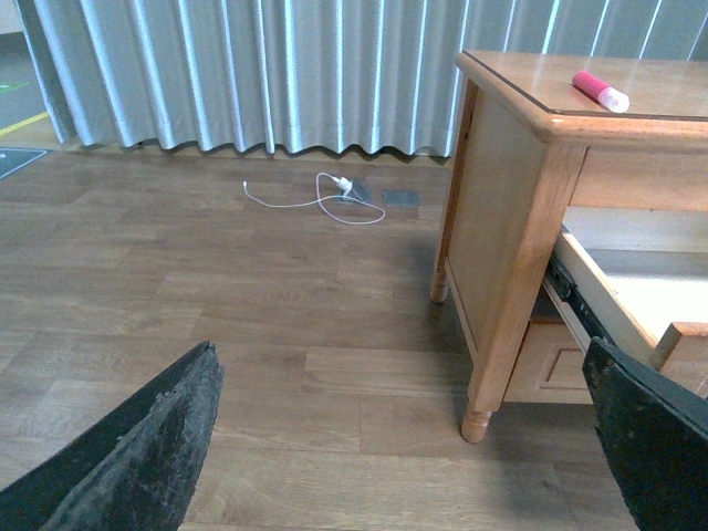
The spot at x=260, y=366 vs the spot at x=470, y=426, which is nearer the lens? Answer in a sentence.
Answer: The spot at x=470, y=426 is in front.
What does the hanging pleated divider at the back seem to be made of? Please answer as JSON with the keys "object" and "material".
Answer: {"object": "curtain", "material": "fabric"}
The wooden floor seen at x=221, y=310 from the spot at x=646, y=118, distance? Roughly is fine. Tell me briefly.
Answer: About 813 millimeters apart.
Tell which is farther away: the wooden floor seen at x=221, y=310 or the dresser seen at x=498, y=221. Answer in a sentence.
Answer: It would be the wooden floor.
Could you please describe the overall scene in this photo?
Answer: A wooden piece of furniture with an open drawer stands on the right of a wood-look floor, with a pink and white tube-like object on its top. A white charging cable lies on the floor further back, in front of a pleated grey-blue curtain. Two dark gripper fingers reach in from the lower corners.
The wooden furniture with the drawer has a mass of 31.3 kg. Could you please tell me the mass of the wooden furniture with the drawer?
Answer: The wooden furniture with the drawer has a mass of 31.3 kg.
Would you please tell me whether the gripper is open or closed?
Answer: It is open.
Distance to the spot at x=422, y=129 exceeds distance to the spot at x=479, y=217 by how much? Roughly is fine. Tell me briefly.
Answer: Something like 1040 millimeters.
